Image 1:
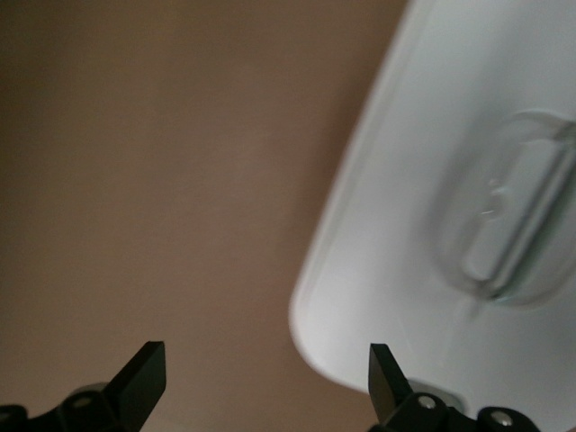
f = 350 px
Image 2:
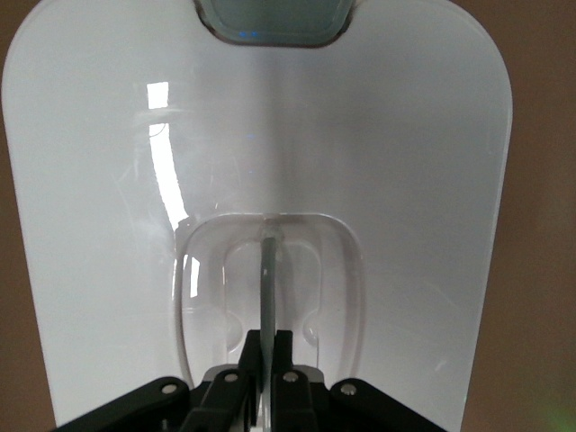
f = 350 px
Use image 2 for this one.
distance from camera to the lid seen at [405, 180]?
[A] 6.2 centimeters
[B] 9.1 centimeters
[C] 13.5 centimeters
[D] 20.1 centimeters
[D] 20.1 centimeters
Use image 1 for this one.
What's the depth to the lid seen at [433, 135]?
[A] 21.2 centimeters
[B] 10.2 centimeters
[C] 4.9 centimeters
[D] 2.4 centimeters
[A] 21.2 centimeters
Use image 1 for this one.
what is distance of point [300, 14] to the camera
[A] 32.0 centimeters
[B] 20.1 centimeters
[B] 20.1 centimeters
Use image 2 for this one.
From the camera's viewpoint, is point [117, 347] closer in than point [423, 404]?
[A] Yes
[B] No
[A] Yes
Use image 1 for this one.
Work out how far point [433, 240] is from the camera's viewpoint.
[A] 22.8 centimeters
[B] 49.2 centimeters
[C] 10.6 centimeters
[A] 22.8 centimeters
